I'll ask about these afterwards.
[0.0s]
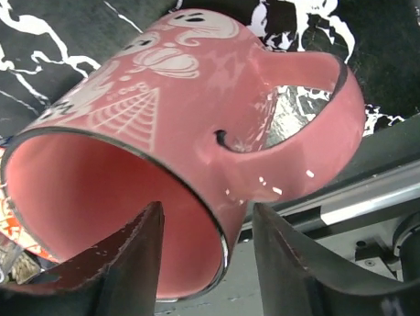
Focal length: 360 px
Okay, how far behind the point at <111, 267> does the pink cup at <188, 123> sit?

Approx. 3.0 centimeters.

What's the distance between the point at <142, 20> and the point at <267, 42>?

Approx. 7.2 centimeters.

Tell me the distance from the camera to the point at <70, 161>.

Approx. 14.9 centimeters.

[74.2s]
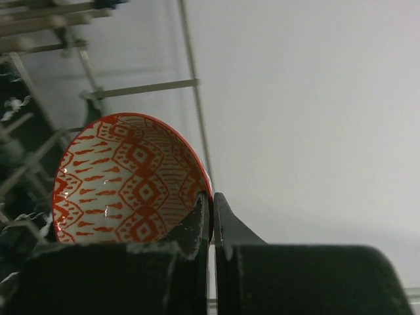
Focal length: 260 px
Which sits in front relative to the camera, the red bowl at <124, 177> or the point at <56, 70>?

The red bowl at <124, 177>.

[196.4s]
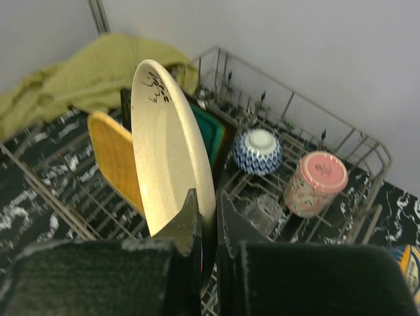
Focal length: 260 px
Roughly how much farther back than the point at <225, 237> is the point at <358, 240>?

Approx. 47.4 centimeters.

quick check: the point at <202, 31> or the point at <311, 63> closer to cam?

The point at <311, 63>.

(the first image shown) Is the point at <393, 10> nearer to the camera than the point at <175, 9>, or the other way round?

The point at <393, 10>.

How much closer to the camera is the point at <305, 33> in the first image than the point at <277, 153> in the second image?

11.4 centimeters.

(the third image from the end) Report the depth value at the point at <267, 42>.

Approx. 18.8 centimeters.

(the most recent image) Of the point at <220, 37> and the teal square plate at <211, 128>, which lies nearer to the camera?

The teal square plate at <211, 128>.

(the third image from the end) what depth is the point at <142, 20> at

Approx. 20.2 centimeters.

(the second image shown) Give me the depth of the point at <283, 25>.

Approx. 20.0 centimeters.

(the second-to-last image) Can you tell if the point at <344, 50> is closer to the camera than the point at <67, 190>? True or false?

False.

